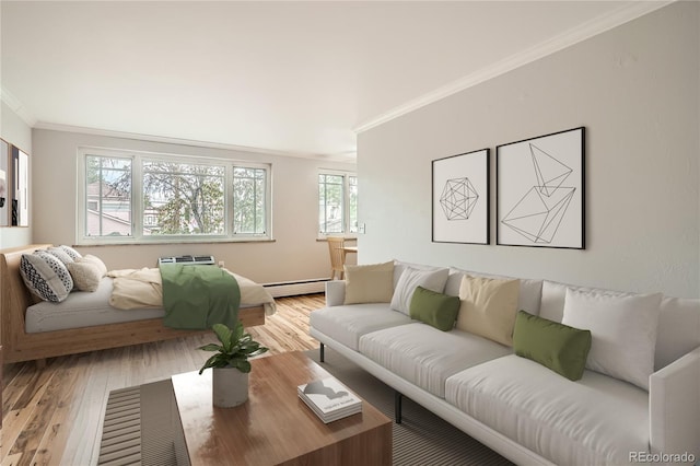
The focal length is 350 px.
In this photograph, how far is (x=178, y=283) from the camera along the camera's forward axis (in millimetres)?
3396

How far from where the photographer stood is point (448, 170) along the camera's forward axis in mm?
3336

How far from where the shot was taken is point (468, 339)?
7.38 ft

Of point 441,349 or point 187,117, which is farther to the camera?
point 187,117

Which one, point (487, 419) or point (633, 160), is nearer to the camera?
point (487, 419)

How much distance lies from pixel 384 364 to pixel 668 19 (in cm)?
257

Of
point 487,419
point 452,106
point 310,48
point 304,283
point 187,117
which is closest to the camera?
point 487,419

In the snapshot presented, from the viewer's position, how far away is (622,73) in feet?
7.06

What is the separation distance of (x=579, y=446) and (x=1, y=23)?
3.78 metres

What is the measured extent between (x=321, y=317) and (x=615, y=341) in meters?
2.03

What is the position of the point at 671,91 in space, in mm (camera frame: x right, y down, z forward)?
(1778, -784, 1965)

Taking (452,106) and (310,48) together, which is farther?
(452,106)

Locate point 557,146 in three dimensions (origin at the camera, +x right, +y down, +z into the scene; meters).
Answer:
(1.45, -0.61, 2.48)

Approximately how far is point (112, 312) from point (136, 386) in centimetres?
83

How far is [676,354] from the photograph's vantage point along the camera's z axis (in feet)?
5.42

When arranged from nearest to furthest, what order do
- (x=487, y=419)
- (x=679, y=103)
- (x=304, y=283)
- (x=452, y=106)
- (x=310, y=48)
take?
(x=487, y=419), (x=679, y=103), (x=310, y=48), (x=452, y=106), (x=304, y=283)

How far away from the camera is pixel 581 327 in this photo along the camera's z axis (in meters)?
1.81

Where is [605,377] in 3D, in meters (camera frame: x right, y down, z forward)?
(1.22, 0.69, 1.69)

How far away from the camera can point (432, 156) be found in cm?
352

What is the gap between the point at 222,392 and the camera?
161 centimetres

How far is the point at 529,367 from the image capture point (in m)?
1.81

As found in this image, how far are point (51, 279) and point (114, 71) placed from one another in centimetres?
178

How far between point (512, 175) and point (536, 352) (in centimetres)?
146
